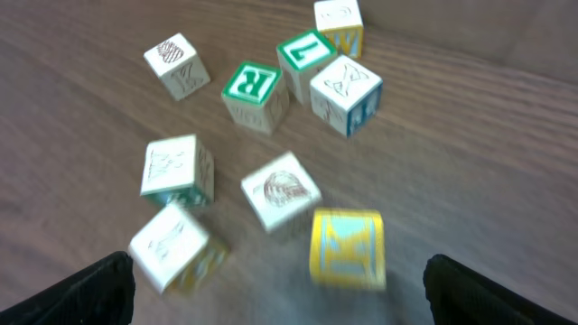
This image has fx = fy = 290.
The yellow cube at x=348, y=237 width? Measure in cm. 3 cm
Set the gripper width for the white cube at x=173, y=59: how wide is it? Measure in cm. 3 cm
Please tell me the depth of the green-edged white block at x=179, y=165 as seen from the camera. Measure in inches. 6 in
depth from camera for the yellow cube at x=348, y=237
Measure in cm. 12 cm
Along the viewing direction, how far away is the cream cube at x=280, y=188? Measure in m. 0.14 m
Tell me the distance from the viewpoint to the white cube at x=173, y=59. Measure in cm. 19 cm
